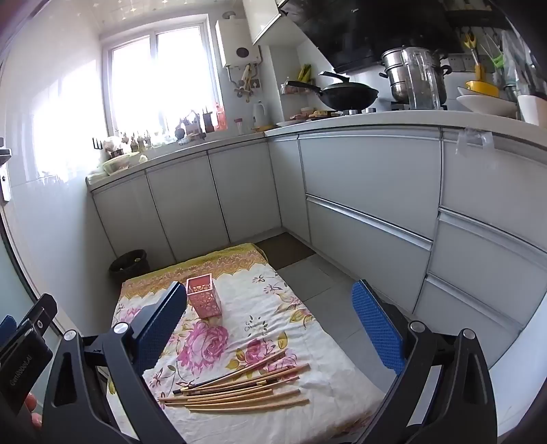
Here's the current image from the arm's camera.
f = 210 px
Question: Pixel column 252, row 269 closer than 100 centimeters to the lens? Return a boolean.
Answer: True

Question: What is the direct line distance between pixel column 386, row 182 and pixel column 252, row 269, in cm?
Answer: 54.9 centimeters.

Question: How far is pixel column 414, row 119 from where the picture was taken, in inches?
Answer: 15.9 inches.

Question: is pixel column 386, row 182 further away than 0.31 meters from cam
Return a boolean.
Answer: True

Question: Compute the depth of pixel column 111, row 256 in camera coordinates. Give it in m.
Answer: 1.053 meters.

